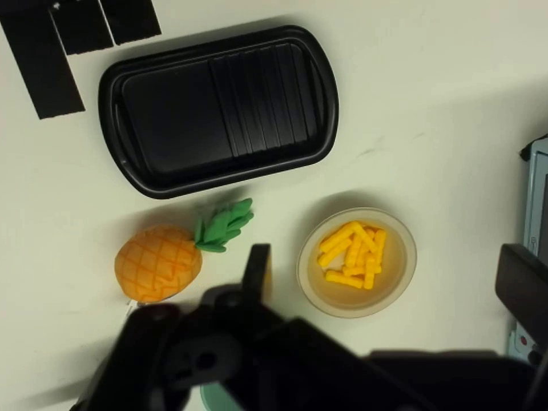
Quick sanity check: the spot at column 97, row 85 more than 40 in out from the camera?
nope
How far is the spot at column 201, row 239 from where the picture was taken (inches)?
approx. 20.0 in
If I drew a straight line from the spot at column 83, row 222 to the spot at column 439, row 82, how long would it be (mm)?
approx. 459 mm
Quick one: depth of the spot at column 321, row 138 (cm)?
approx. 48.9 cm
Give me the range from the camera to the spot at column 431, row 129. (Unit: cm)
approx. 51.1 cm
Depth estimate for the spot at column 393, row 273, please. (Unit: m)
approx. 0.563 m
